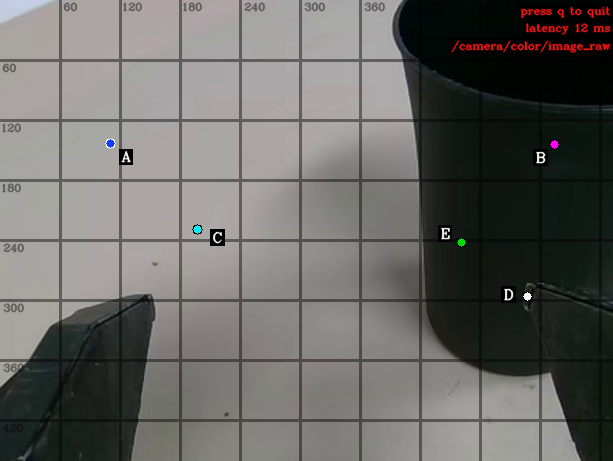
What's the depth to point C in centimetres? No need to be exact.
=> 23 cm
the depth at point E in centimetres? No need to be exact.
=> 14 cm
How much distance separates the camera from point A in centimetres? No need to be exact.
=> 28 cm
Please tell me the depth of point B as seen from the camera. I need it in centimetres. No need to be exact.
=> 11 cm
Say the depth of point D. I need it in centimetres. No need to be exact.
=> 12 cm
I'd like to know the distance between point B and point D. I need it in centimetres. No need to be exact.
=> 3 cm
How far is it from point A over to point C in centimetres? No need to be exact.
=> 9 cm
